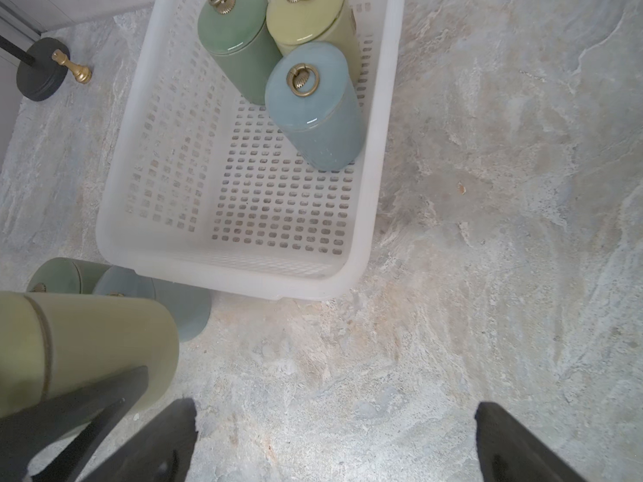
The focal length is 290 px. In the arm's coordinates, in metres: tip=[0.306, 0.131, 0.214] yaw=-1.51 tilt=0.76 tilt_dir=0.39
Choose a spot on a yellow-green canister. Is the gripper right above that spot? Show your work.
Yellow-green canister: pixel (78, 345)
Spot straight below the gripper: (397, 354)
Offset right in the image: about -0.137 m
Offset up in the image: about 0.016 m
Image right, in the arm's axes = (cos(yaw), sin(yaw)) = (cos(-1.51), sin(-1.51)) = (0.061, -0.998)
Image up, in the arm's axes = (-sin(yaw), cos(yaw)) = (0.998, 0.061)
Move = offset right * image right + offset up * image up = -0.137 * (0.061, -0.998) + 0.016 * (0.998, 0.061) = (0.008, 0.138) m
Goal = tip + move = (0.306, 0.131) + (0.008, 0.138) = (0.314, 0.269) m
Length of the move = sqrt(0.008^2 + 0.138^2) = 0.138 m
Lined up (within 0.02 m)? 0.138 >= 0.02, so no
